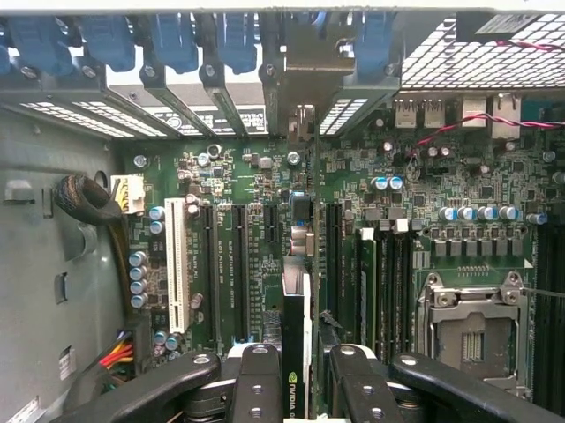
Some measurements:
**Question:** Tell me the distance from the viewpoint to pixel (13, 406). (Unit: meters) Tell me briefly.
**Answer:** Roughly 0.140 m.

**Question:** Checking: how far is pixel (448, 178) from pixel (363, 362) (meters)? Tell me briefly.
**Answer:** They're about 0.170 m apart.

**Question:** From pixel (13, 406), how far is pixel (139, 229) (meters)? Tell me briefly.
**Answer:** They're about 0.112 m apart.

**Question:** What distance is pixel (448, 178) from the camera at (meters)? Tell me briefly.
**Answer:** About 0.229 m from the camera.

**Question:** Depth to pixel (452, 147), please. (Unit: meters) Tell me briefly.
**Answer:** Pixel (452, 147) sits about 0.226 m away.

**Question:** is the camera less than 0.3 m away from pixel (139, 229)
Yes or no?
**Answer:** Yes.

